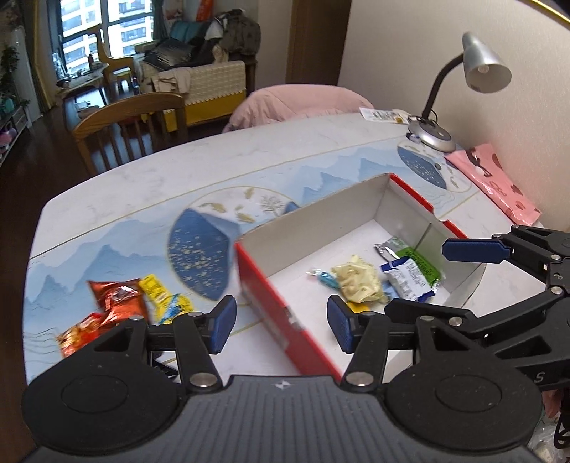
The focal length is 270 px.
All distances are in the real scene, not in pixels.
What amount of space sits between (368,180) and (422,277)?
16.6 cm

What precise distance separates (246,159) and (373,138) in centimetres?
37.2

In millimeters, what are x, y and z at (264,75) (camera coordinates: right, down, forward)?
(-149, -1357, 1939)

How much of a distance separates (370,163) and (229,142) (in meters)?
0.340

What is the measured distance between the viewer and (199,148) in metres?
0.586

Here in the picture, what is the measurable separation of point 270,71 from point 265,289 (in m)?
2.223

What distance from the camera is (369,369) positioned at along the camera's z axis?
6.3 cm

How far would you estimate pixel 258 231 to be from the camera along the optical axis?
11.71 inches

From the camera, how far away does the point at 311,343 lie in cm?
21.8

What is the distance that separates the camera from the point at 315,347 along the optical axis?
0.708 ft

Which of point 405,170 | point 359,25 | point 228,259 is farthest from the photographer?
point 359,25

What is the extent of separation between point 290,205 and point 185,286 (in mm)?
234

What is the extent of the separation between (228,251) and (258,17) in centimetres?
202.9

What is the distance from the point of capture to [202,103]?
1.741 meters

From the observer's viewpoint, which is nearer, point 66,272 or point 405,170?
point 66,272

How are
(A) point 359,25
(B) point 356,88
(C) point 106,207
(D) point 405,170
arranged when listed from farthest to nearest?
(B) point 356,88 → (A) point 359,25 → (D) point 405,170 → (C) point 106,207

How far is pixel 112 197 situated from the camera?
0.465 meters

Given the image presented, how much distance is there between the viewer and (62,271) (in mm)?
344

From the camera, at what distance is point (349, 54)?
1.060 m

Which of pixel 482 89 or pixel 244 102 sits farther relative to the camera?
pixel 244 102

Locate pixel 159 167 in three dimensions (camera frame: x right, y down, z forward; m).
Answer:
(-0.271, -0.156, 0.533)

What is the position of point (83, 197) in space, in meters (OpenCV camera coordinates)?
(-0.434, -0.087, 0.460)
